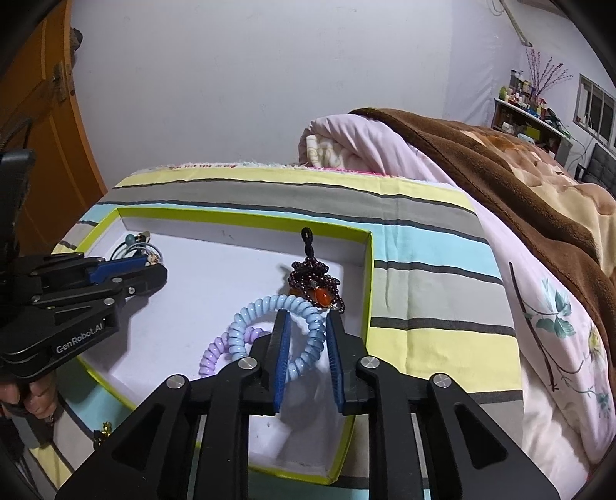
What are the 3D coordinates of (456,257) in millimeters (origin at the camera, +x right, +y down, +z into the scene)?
(130, 0, 176)

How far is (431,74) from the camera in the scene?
98.7 cm

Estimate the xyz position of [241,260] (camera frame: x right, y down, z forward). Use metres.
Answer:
(-0.052, 0.002, 0.185)

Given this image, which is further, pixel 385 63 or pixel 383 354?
pixel 385 63

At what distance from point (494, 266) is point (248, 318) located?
0.21 metres

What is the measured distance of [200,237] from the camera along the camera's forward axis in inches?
7.91

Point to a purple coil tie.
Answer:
(211, 355)

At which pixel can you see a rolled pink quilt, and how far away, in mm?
(346, 142), 455 mm

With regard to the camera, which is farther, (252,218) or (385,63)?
(385,63)

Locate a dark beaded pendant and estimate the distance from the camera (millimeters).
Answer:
[314, 278], 145 millimeters

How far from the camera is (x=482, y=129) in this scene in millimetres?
571

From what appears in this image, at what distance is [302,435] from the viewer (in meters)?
0.10

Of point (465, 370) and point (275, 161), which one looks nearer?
point (465, 370)

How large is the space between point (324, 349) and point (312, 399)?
1.22 inches

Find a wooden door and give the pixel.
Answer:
(46, 115)

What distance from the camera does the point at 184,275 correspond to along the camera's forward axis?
17.6 centimetres

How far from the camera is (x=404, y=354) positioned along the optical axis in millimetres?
127

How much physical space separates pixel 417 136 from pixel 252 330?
477 millimetres

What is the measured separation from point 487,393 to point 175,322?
216 mm

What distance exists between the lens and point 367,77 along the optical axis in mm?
971

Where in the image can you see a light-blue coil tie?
[269, 307]

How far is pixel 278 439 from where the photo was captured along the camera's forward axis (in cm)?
9.7
